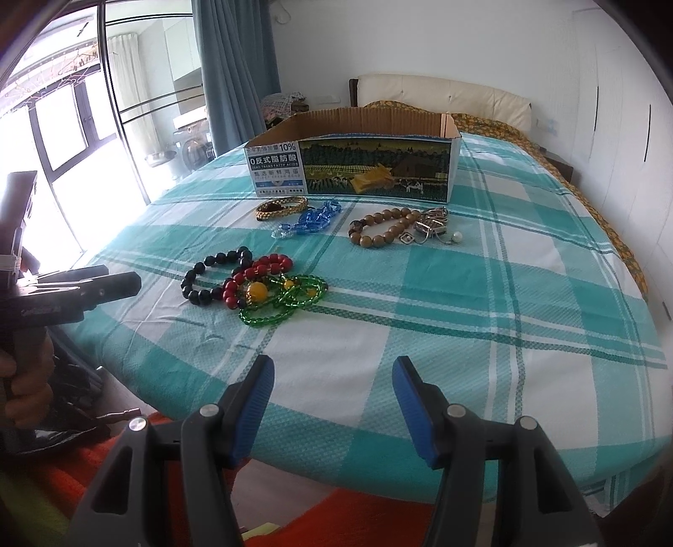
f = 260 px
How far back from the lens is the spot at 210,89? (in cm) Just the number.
125.9

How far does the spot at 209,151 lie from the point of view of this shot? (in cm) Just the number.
167.8

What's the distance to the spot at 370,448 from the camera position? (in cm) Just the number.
11.7

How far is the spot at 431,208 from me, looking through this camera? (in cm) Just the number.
27.8

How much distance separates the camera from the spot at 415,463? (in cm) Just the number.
10.8

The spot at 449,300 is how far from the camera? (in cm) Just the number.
18.1

